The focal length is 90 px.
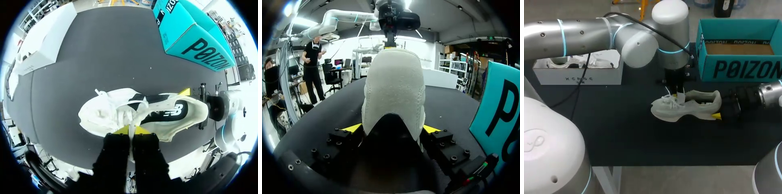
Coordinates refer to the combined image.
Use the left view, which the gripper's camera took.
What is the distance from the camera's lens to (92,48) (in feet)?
0.71

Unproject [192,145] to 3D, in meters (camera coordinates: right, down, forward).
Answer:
(0.270, 0.218, 0.247)

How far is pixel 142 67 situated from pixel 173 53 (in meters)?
0.13

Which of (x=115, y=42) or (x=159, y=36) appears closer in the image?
(x=115, y=42)

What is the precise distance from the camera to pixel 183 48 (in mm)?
191

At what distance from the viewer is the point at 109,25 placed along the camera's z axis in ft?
0.74

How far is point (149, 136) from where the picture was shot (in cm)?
8.7

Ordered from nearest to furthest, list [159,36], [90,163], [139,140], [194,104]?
[139,140]
[194,104]
[90,163]
[159,36]

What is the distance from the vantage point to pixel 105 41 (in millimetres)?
221

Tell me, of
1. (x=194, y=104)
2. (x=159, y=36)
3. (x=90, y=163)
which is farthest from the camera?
(x=159, y=36)

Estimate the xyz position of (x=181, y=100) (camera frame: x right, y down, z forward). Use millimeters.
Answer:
(132, 14, 193)

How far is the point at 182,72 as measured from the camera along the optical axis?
9.73 inches

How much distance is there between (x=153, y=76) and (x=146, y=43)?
0.11m

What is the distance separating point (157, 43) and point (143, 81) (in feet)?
0.49

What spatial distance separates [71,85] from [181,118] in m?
0.32

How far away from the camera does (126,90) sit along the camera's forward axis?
209mm

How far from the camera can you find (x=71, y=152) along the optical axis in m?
0.19

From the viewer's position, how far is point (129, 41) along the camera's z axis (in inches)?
9.05

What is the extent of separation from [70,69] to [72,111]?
126 mm

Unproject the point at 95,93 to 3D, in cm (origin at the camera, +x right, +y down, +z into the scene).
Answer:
(-9.3, -0.5, 21.3)

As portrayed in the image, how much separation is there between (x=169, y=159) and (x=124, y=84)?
0.32 metres

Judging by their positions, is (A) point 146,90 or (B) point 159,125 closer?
(B) point 159,125
